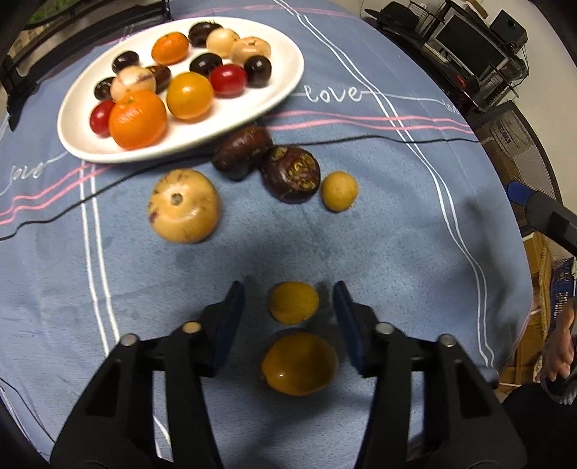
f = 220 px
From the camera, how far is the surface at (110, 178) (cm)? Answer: Close to 13 cm.
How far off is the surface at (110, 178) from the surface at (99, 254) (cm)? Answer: 6 cm or so.
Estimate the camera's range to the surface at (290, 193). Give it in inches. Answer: Around 6 in.
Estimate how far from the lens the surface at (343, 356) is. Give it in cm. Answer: 13 cm, roughly.
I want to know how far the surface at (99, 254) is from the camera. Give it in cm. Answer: The surface at (99, 254) sits about 12 cm away.
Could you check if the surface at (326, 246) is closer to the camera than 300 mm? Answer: yep
